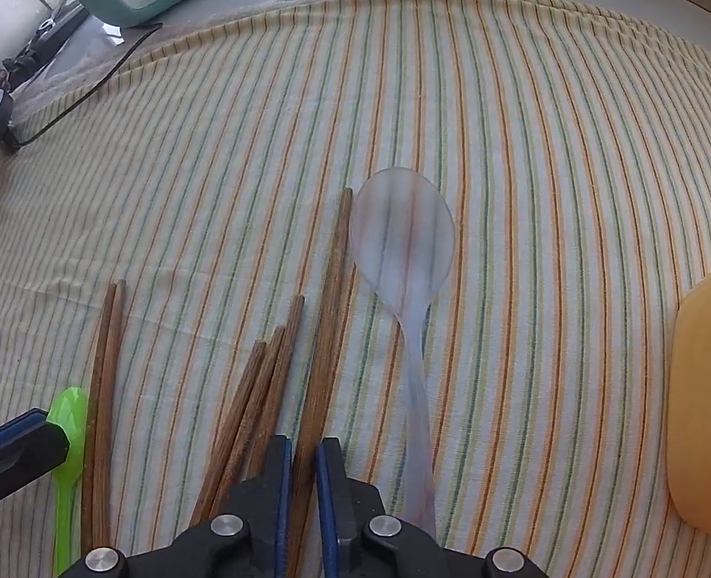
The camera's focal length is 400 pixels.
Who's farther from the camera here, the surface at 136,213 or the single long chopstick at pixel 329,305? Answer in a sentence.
Of the surface at 136,213 and the single long chopstick at pixel 329,305, the one with the larger depth is the surface at 136,213.
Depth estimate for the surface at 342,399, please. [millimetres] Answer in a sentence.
Relative to the camera, the surface at 342,399 sits at a depth of 126 mm.
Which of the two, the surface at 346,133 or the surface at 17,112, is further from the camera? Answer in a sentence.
Checking the surface at 346,133 against the surface at 17,112, the farther from the camera turns out to be the surface at 17,112.
